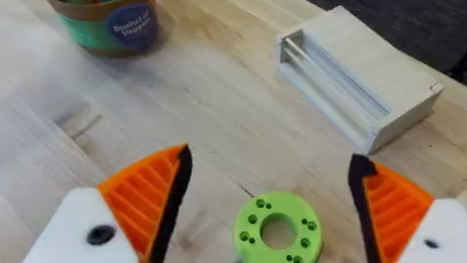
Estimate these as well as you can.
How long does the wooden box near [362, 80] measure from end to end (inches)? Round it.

It's about 8 in long.

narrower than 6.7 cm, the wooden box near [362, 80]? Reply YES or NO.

NO

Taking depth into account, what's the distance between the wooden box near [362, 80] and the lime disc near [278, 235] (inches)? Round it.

8 in or so.

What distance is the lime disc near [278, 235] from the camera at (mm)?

About 374 mm from the camera.

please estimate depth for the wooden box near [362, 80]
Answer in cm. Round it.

It's about 42 cm away.

